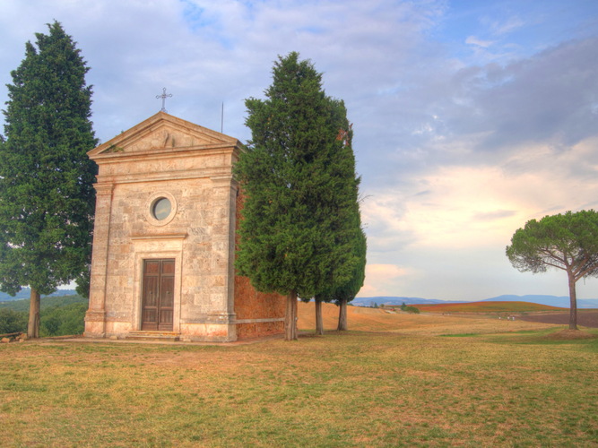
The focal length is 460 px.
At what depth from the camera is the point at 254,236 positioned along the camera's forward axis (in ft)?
54.2

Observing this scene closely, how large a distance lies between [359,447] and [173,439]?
225cm

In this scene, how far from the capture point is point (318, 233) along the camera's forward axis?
16.0 m

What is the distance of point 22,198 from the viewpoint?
19.1 metres

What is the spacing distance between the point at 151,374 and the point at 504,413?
696 cm

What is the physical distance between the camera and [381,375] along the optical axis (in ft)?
32.3

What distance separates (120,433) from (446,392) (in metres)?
5.39

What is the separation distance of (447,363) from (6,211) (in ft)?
59.5

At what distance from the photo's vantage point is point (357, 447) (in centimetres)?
537

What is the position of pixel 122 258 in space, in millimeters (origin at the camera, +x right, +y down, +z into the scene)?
(-7244, 1414, 18768)

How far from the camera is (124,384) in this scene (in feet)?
28.8

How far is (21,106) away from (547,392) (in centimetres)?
2217

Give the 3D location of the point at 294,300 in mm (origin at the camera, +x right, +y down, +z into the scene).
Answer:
(-173, 2886, 17328)

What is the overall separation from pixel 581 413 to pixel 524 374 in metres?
3.06

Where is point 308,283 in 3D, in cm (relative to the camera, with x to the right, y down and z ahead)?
(34, 207, 1601)

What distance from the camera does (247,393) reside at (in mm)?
8177

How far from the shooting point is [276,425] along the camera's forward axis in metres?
6.29

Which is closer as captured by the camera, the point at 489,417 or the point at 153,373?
the point at 489,417

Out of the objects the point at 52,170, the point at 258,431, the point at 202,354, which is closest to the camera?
the point at 258,431

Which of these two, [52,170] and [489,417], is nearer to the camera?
[489,417]

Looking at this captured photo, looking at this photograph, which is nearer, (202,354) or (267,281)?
(202,354)

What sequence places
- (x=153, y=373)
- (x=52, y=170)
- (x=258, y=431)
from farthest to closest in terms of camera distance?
(x=52, y=170) → (x=153, y=373) → (x=258, y=431)

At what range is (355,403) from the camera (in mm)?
7462
